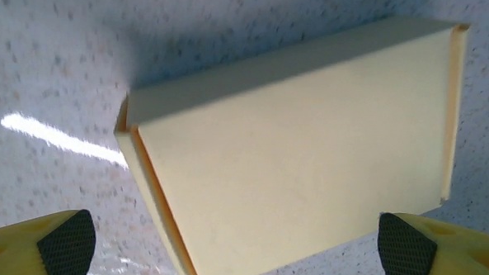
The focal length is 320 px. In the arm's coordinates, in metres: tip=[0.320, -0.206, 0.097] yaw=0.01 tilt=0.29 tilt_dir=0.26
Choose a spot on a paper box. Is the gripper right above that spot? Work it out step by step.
Paper box: at (269, 159)
Spot straight below the gripper: (207, 154)
Gap right in the image ≈ 0.027 m
Gap up in the image ≈ -0.006 m
Image right, in the arm's axes = (cos(yaw), sin(yaw)) = (cos(0.01), sin(0.01)) = (1.000, 0.010)
Image up, in the arm's axes = (-sin(yaw), cos(yaw)) = (-0.010, 1.000)
Move = gap right * image right + gap up * image up = 0.027 * (1.000, 0.010) + (-0.006) * (-0.010, 1.000) = (0.027, -0.006) m
Goal = tip + move = (0.320, -0.206) + (0.027, -0.006) = (0.347, -0.212) m
Distance to move = sqrt(0.027^2 + (-0.006)^2) = 0.028 m
Lined up (within 0.02 m)? 0.028 >= 0.02, so no
